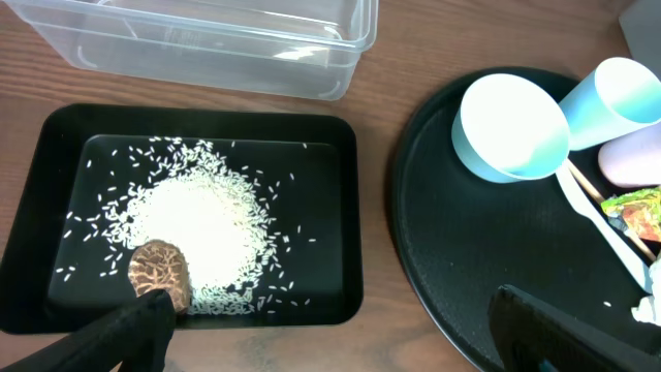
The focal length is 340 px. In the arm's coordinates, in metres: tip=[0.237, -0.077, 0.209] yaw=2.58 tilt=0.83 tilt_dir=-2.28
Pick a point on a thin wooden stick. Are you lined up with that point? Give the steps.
Thin wooden stick: at (581, 179)
Where the gripper would land if lowered straight down: (292, 309)
Gap right in the image ~ 0.317 m
Gap up in the image ~ 0.138 m
Image right, in the arm's axes = (cos(yaw), sin(yaw)) = (cos(2.58), sin(2.58)) = (-0.846, 0.533)
Image up, in the arm's axes = (-sin(yaw), cos(yaw)) = (-0.533, -0.846)
Move = gap right * image right + gap up * image up = 0.317 * (-0.846, 0.533) + 0.138 * (-0.533, -0.846) = (-0.342, 0.052) m
New position = tip + move = (0.237, -0.077) + (-0.342, 0.052) = (-0.105, -0.025) m
Distance to move = sqrt((-0.342)**2 + 0.052**2) = 0.346 m
Lined up (within 0.02 m)? 0.346 >= 0.02, so no
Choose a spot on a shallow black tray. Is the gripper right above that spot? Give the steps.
Shallow black tray: at (488, 236)
Where the gripper would land if lowered straight down: (292, 309)
Gap right in the image ~ 0.195 m
Gap up in the image ~ 0.071 m
Image right, in the arm's axes = (cos(yaw), sin(yaw)) = (cos(2.58), sin(2.58)) = (-0.846, 0.533)
Image up, in the arm's axes = (-sin(yaw), cos(yaw)) = (-0.533, -0.846)
Move = gap right * image right + gap up * image up = 0.195 * (-0.846, 0.533) + 0.071 * (-0.533, -0.846) = (-0.203, 0.044) m
New position = tip + move = (0.237, -0.077) + (-0.203, 0.044) = (0.034, -0.033) m
Distance to move = sqrt((-0.203)**2 + 0.044**2) = 0.208 m
Lined up (within 0.02 m)? 0.208 >= 0.02, so no
